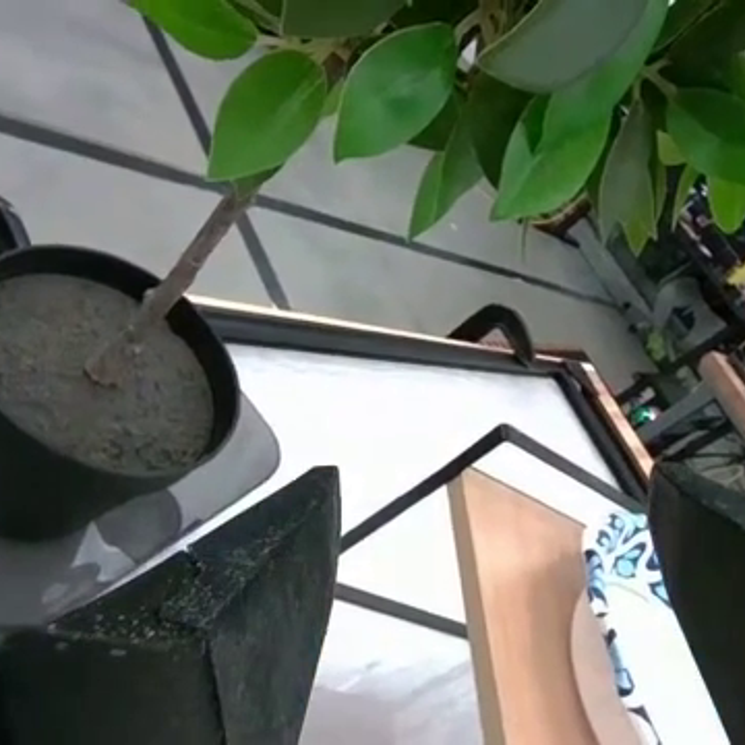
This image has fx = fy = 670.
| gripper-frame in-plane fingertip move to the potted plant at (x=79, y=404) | left by 6.2 in; down by 1.9 in |
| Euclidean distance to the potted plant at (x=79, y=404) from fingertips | 9.1 in |
